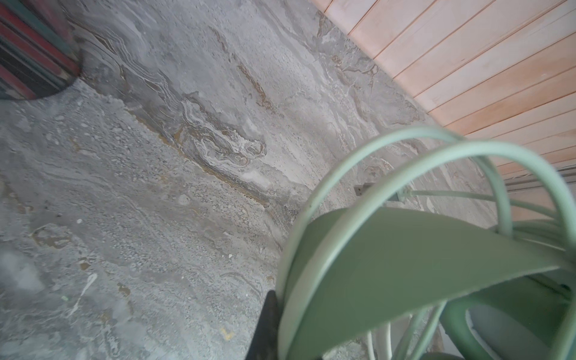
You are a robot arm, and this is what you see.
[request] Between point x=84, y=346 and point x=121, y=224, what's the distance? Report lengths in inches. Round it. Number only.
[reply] 3
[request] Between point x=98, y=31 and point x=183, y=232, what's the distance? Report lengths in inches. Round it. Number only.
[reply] 8
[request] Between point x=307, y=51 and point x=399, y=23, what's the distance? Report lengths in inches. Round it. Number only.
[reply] 8
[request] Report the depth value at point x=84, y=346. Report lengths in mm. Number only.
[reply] 150
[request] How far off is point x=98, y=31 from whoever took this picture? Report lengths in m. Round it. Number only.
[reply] 0.19
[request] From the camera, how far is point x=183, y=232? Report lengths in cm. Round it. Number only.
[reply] 19
